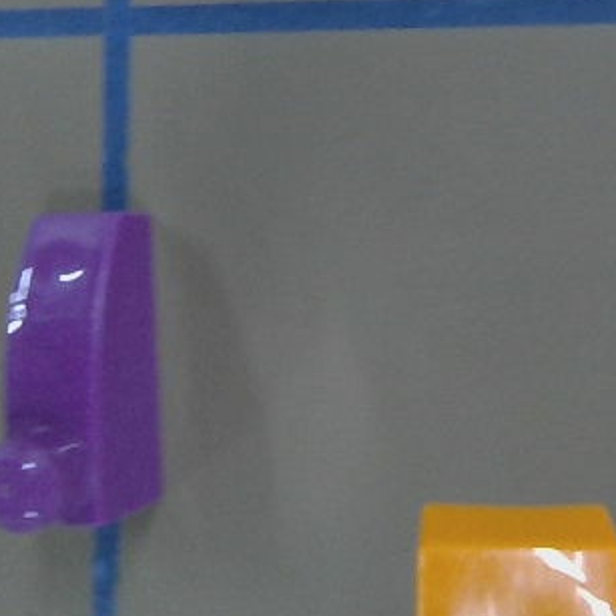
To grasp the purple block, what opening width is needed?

0.045 m

